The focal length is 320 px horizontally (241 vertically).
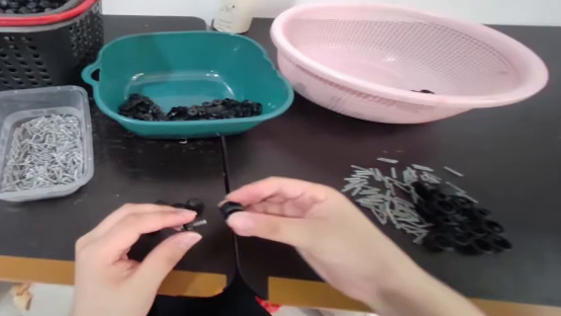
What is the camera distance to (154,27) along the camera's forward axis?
54.5 centimetres

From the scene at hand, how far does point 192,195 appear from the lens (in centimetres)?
33.7

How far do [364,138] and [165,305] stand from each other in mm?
437

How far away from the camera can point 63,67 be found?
308 mm

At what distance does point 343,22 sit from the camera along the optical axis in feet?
1.660

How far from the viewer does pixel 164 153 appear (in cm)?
36.3

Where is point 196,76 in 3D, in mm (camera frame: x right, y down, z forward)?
(-104, -144, 433)

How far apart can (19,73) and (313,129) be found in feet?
1.333

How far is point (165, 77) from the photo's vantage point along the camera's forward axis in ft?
1.374

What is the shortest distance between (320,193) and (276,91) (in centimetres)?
16.7

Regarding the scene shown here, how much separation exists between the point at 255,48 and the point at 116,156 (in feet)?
0.807

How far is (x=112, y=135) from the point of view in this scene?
353mm

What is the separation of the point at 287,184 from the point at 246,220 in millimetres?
50

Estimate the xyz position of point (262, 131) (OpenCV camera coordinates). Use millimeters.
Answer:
(-23, -49, 514)

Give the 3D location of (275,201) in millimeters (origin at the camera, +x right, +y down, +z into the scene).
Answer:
(-6, 45, 299)

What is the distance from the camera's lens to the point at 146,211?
22.7 cm

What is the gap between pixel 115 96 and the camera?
1.192 feet
